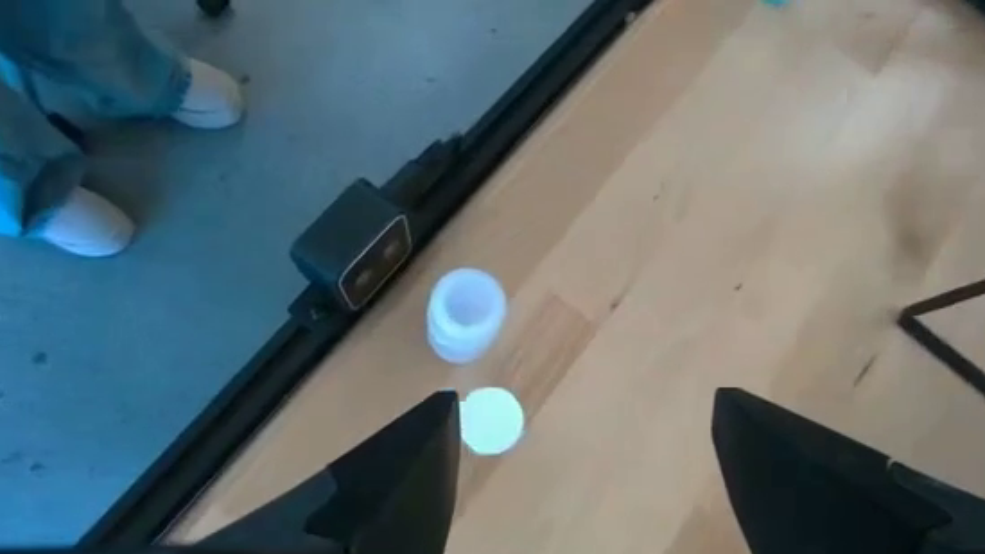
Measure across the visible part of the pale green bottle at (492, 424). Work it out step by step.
Actual size ≈ 2.6 cm
Edges: (492, 388), (492, 454)
Apparent size = 454 - 388 = 66 px
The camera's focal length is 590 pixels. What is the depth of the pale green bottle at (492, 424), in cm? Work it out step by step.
Distance from the camera = focal length * actual size / apparent size = 590 * 2.6 / 66 = 23.2 cm
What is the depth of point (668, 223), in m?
0.33
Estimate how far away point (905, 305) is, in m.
0.35
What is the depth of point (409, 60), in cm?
119.0
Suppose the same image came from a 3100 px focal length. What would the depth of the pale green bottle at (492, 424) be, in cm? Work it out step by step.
Distance from the camera = focal length * actual size / apparent size = 3100 * 2.6 / 66 = 122.1 cm
